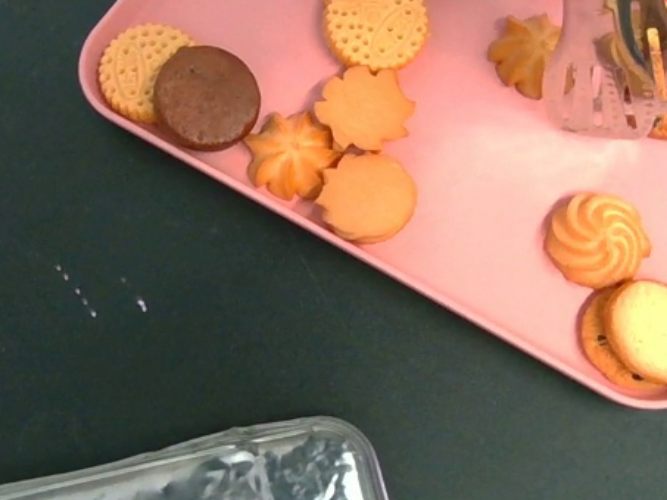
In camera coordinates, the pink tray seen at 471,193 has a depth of 11 in.
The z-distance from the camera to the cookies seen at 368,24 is 11 in.
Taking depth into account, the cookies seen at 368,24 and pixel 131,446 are 8 in apart.
